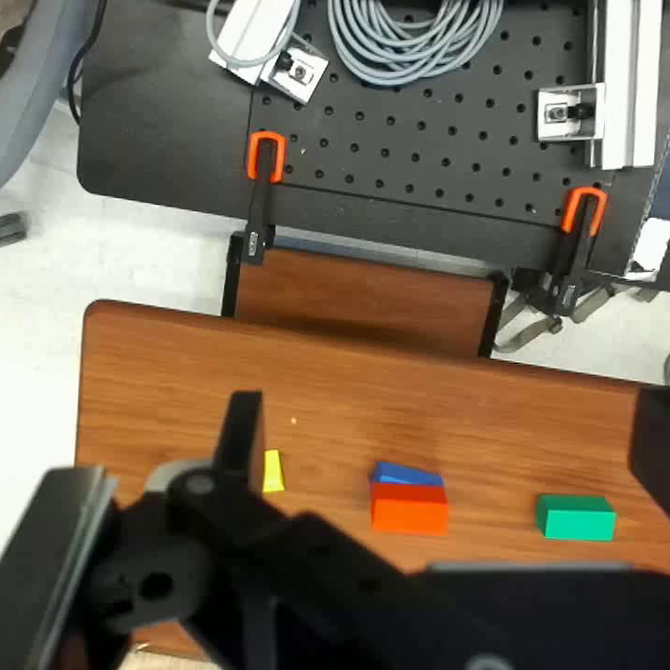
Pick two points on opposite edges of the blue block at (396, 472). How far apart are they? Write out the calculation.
Real size ≈ 6.1 cm
Endpoints: (373, 471), (438, 476)
Apparent size = √((438 - 373)² + (476 - 471)²) = 65 px
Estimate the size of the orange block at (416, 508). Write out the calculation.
Real size ≈ 6.5 cm
Endpoints: (372, 506), (448, 511)
Apparent size = √((448 - 372)² + (511 - 506)²) = 76 px
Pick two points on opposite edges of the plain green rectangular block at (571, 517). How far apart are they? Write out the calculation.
Real size ≈ 6.6 cm
Endpoints: (537, 517), (615, 519)
Apparent size = √((615 - 537)² + (519 - 517)²) = 78 px
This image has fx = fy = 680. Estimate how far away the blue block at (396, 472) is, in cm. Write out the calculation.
Depth = focal length · real size / apparent size = 680 · 6.1 / 65 = 63.8 cm
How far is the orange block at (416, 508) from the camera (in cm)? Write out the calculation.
Depth = focal length · real size / apparent size = 680 · 6.5 / 76 = 58.2 cm
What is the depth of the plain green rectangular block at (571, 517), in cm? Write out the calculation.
Depth = focal length · real size / apparent size = 680 · 6.6 / 78 = 57.5 cm
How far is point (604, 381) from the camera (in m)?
0.607
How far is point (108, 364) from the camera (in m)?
0.601
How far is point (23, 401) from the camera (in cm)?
144.0
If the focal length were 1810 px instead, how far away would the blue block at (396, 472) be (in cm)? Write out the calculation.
Depth = focal length · real size / apparent size = 1810 · 6.1 / 65 = 169.9 cm
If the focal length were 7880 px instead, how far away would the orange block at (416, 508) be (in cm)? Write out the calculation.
Depth = focal length · real size / apparent size = 7880 · 6.5 / 76 = 673.9 cm
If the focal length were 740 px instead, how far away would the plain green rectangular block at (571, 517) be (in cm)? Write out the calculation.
Depth = focal length · real size / apparent size = 740 · 6.6 / 78 = 62.6 cm
